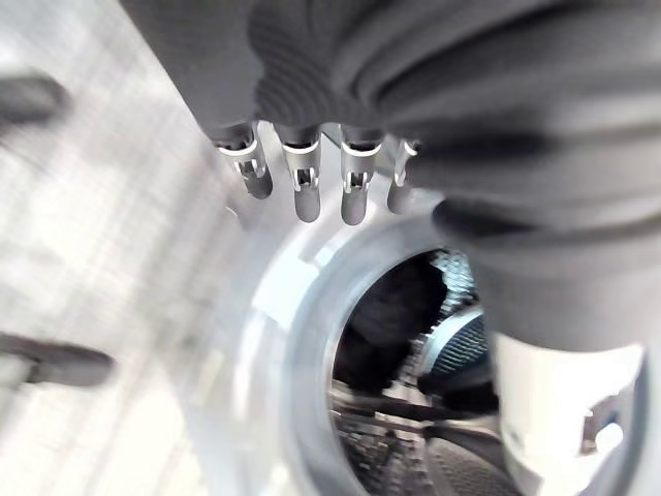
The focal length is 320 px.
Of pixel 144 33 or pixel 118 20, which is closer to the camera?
pixel 144 33

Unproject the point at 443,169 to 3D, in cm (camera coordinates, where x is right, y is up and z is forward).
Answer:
(2.0, 1.8, 6.2)

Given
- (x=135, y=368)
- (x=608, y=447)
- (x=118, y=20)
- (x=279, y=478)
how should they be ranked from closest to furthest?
(x=608, y=447), (x=279, y=478), (x=118, y=20), (x=135, y=368)

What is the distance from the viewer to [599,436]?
11.2 centimetres

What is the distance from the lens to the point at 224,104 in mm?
82

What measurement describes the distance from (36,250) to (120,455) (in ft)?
1.274

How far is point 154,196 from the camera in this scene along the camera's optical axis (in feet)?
1.652

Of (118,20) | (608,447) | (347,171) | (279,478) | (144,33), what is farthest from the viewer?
(118,20)

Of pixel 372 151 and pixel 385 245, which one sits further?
pixel 385 245

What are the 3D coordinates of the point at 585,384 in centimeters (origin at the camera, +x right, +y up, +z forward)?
(5.4, -2.6, 7.0)

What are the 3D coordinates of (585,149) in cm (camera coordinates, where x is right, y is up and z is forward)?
(3.2, 1.5, 4.2)

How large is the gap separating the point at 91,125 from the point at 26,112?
67mm

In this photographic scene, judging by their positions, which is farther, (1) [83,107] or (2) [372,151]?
(1) [83,107]

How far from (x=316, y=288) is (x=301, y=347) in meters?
0.062

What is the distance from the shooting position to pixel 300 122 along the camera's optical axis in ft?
0.278

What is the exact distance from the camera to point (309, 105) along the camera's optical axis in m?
0.077

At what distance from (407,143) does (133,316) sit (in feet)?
1.946

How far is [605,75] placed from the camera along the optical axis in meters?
0.037

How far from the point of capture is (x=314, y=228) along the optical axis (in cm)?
33.5

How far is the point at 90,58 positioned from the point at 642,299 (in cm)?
59.3

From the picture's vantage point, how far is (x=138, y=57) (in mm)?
448

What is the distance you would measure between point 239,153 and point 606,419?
0.170m

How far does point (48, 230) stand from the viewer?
44.5 cm
